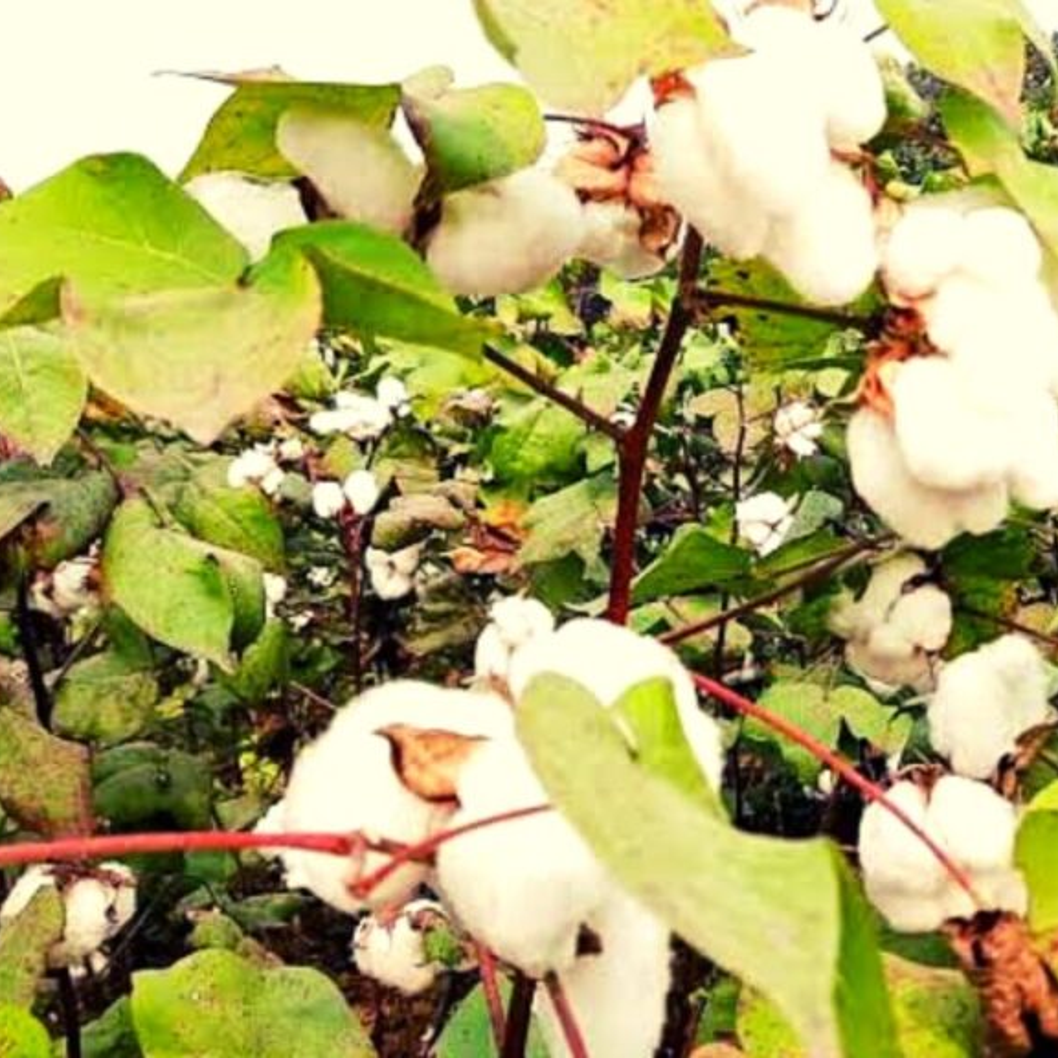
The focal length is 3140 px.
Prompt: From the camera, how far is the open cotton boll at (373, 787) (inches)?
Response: 25.4

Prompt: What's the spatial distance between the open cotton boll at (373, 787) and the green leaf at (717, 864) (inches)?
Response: 5.1

